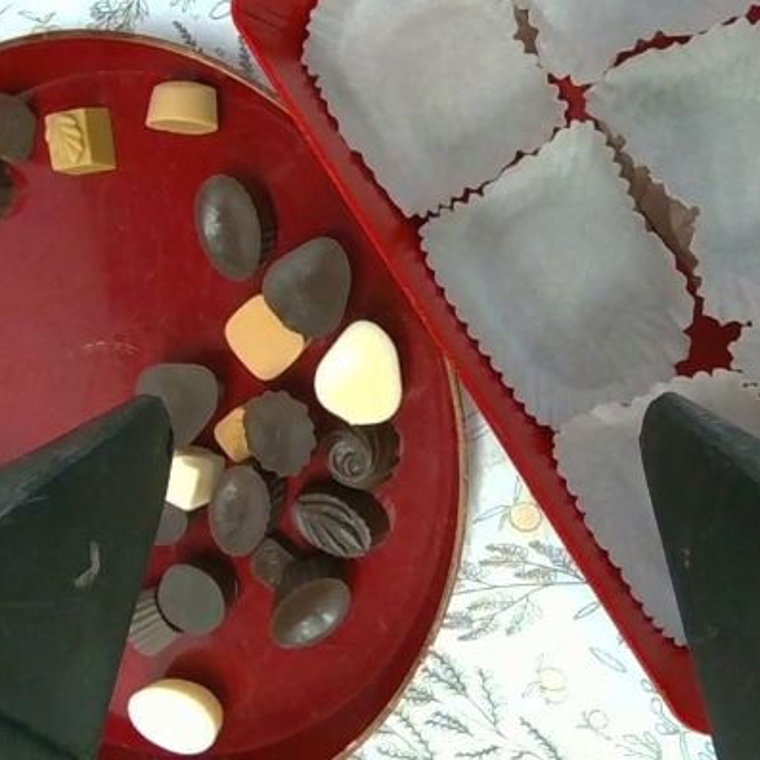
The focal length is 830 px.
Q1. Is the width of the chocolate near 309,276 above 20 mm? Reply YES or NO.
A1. YES

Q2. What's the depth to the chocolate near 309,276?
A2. Its depth is about 0.281 m.

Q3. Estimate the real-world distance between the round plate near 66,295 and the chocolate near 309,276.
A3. I get 0.119 m.

